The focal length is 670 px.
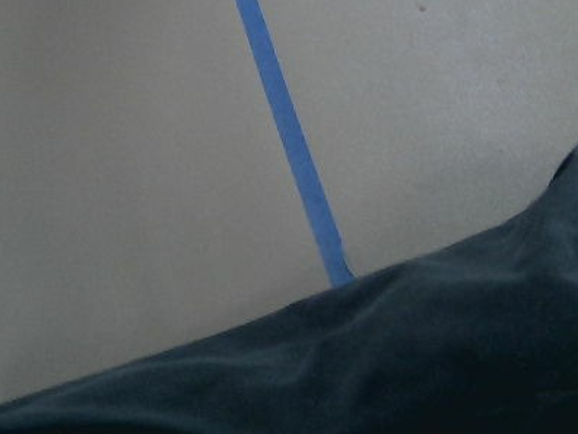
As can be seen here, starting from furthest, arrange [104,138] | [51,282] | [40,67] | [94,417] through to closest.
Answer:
[40,67] > [104,138] > [51,282] > [94,417]

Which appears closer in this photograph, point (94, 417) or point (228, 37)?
point (94, 417)

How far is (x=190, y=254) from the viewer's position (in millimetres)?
284

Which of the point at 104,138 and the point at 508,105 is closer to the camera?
the point at 508,105

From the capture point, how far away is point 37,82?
33.4 cm

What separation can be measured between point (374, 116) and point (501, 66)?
58 millimetres

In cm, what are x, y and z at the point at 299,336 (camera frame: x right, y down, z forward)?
(0.4, 4.5, 25.1)

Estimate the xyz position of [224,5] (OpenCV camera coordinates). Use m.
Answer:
(-0.031, -0.102, 0.329)

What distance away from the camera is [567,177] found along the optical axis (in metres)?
0.244

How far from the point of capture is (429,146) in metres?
0.282

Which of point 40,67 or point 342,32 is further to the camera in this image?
point 40,67

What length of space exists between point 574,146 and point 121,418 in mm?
202

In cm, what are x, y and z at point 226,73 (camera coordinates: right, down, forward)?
(-2.9, -6.6, 31.5)

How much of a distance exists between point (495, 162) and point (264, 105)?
0.103 metres

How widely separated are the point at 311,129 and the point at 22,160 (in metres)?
0.136

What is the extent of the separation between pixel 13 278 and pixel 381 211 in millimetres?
162

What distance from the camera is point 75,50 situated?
0.337m

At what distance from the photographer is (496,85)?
28.7 centimetres

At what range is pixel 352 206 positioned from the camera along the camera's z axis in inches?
10.95

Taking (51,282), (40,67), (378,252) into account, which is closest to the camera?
(378,252)

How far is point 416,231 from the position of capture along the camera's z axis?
269mm

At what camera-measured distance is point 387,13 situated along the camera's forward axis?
31.0cm

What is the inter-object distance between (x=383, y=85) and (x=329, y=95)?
0.079 feet
